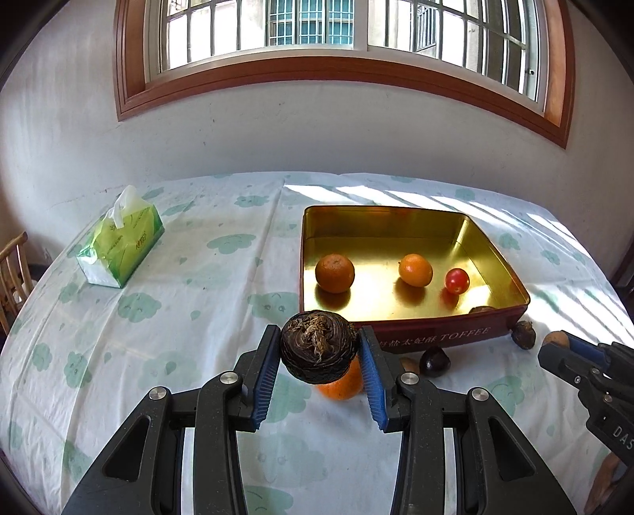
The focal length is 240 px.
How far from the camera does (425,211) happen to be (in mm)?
301

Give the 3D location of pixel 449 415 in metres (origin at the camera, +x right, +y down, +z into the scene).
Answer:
(0.044, 0.049, 0.062)

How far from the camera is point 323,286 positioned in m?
0.244

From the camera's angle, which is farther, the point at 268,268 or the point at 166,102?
the point at 166,102

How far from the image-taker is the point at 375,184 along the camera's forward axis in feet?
1.532

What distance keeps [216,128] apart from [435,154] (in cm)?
61.5

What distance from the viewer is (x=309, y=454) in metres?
0.136

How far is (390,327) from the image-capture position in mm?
172

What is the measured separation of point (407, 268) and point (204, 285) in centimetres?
22.7

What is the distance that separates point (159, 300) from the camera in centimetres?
23.8

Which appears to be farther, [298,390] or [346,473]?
[298,390]

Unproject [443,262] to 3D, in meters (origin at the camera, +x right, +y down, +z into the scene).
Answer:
(0.167, -0.007, 0.294)

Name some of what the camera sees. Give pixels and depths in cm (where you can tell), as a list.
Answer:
- dark corm (319, 352): 9.8 cm
- wide window (312, 35)
- white plastered wall (317, 131): 56.1 cm

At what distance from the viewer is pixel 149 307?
23.0 centimetres

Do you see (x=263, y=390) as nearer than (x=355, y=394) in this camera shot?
Yes

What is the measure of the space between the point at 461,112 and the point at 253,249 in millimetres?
642

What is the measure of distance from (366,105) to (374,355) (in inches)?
24.25

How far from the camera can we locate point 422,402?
0.064 m
